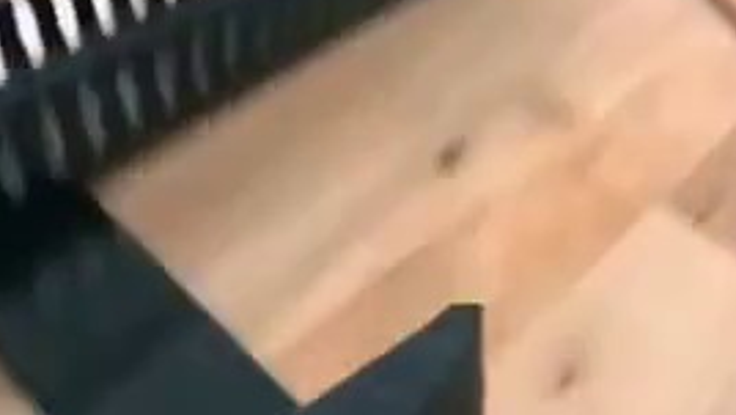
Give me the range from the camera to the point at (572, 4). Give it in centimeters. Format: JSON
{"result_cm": 41.3}

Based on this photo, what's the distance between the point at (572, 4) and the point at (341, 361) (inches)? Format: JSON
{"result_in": 8.7}

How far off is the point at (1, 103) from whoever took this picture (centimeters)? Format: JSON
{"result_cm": 29.7}

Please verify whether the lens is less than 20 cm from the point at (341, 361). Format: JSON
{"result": false}

